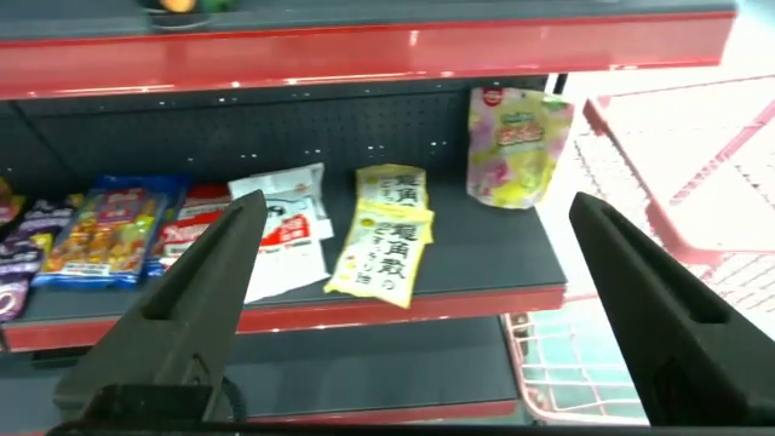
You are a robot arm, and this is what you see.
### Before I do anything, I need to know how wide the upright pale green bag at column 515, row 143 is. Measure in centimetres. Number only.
15.8

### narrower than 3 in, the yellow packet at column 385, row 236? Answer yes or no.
no

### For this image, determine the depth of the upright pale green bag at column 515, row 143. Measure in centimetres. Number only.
67.0

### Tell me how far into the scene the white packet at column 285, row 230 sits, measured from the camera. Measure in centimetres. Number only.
65.2

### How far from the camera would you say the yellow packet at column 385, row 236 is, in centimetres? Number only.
66.3

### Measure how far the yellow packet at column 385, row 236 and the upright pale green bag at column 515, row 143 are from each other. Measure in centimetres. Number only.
26.8

